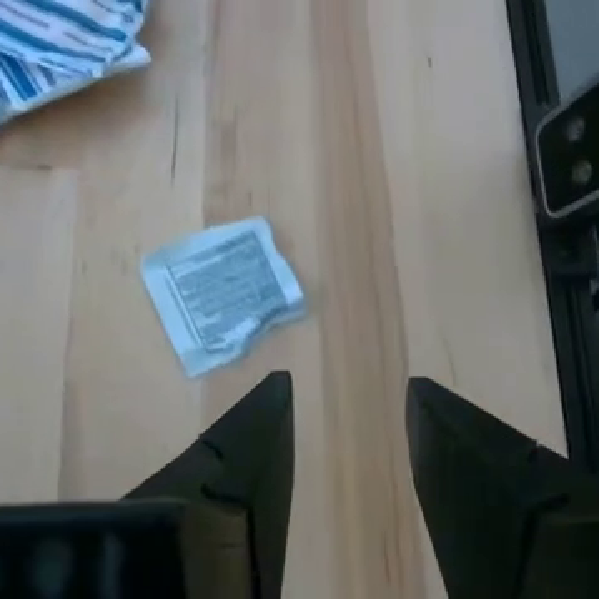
Q: Is the wipe packet at (220, 280) less than 200 mm away from the gripper tips or not?
A: yes
